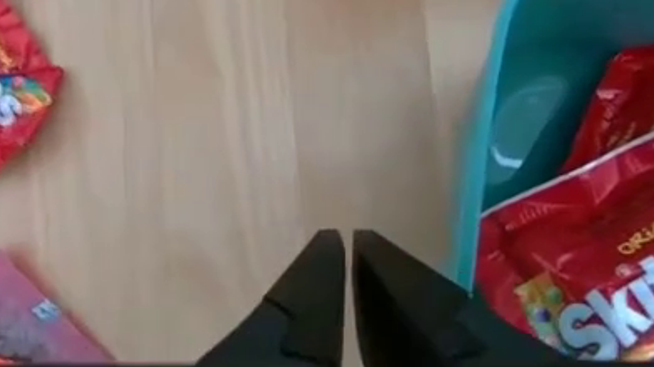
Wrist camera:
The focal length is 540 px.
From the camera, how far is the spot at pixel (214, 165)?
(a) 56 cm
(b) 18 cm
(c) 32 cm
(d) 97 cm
(b)
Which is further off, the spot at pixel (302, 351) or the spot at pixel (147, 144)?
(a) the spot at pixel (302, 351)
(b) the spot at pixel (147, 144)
(b)
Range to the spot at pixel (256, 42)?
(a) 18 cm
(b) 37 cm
(a)
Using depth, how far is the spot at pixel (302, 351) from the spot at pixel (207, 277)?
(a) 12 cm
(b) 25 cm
(a)
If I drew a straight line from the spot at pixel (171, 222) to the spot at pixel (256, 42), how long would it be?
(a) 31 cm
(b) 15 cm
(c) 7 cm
(c)
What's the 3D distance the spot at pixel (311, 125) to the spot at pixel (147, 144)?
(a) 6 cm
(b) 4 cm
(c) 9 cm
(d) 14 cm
(a)
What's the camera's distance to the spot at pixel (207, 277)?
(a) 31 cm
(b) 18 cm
(b)
